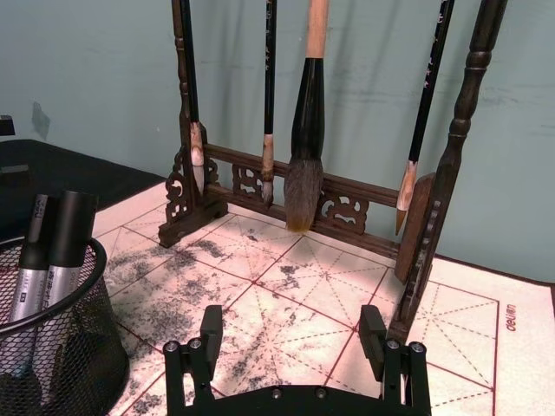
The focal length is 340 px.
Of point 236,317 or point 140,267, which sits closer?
point 236,317

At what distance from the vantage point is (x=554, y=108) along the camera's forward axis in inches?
11.17

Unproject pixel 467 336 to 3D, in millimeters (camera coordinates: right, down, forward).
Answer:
(153, 103, 270)

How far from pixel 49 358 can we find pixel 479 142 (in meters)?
0.369

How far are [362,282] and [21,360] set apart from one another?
0.264 meters

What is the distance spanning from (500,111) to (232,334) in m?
0.303

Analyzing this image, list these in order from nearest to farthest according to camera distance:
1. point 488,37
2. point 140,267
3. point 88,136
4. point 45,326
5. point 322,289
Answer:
point 45,326 < point 488,37 < point 322,289 < point 140,267 < point 88,136

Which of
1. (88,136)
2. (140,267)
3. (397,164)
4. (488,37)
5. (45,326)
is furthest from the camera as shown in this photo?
(88,136)

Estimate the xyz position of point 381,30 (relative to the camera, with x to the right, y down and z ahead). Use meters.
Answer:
(0.103, -0.172, 0.328)

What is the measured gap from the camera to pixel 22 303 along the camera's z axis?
0.646ft

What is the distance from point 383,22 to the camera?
0.324 meters

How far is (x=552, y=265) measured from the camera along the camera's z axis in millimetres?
326

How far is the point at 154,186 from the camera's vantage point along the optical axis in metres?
0.511

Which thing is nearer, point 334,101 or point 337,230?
point 337,230

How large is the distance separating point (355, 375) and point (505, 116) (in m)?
0.258

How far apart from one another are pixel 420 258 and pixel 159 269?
0.797 ft

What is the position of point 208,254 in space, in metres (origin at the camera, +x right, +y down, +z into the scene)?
(-0.071, 0.049, 0.365)

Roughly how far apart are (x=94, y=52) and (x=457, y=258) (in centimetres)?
59.1

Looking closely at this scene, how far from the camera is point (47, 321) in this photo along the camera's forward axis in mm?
160

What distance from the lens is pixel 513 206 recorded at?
32.5 cm

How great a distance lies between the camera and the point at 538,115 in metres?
0.291

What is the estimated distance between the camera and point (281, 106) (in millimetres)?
411

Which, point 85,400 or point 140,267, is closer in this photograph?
point 85,400
